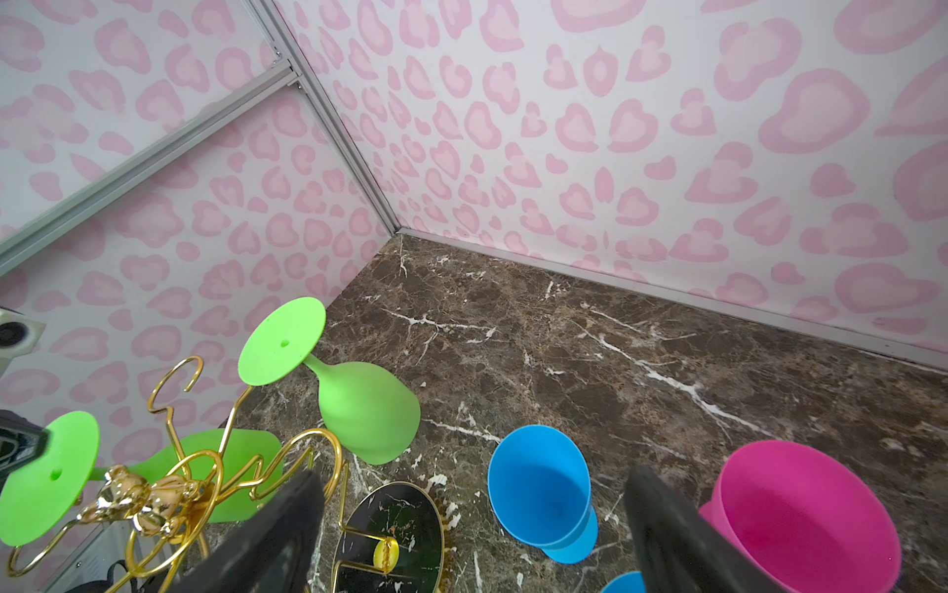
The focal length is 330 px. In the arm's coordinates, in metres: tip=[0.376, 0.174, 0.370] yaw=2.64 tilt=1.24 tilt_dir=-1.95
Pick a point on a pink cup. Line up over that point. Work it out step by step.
Pink cup: pixel (791, 507)
Going straight down, the gripper lands at: (585, 588)
Gap right in the picture ≈ 0.173 m
Gap up in the picture ≈ 0.033 m
Picture right, in the arm's axes = (cos(yaw), sin(yaw)) = (cos(2.64), sin(2.64)) = (-0.877, 0.481)
Picture up, in the arm's axes = (-sin(yaw), cos(yaw)) = (-0.481, -0.877)
Move = gap right * picture right + gap up * picture up = 0.173 * (-0.877, 0.481) + 0.033 * (-0.481, -0.877) = (-0.168, 0.054) m
Target = tip + move = (0.376, 0.174) + (-0.168, 0.054) = (0.208, 0.228) m
Distance to move = sqrt((-0.168)^2 + 0.054^2) = 0.176 m
Lined up before the move (within 0.02 m)? 0.176 >= 0.02, so no
